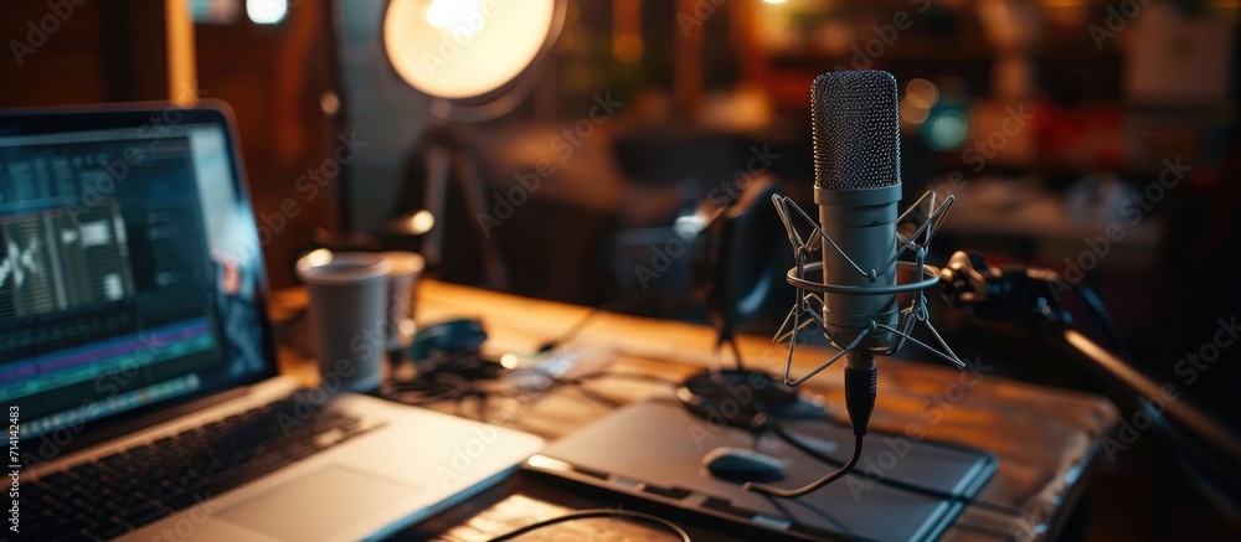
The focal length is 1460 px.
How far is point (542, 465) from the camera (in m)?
1.147
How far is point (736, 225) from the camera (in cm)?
130.6
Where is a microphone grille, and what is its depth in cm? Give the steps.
Position in the image: (855, 130)
Opposite edges: (853, 72), (859, 189)
Span in pixels = √((859 - 853)² + (189 - 72)²) = 117 px
True span ≈ 7.0 cm
Depth = focal length · true span / span in pixels = 1460 · 7.0 / 117 = 87.4 cm
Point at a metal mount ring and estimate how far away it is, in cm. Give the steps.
Position in the image: (860, 290)
Opposite edges: (788, 282), (938, 280)
Span in pixels = √((938 - 788)² + (282 - 280)²) = 150 px
True span ≈ 9.2 cm
Depth = focal length · true span / span in pixels = 1460 · 9.2 / 150 = 89.5 cm
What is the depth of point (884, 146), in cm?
87.5
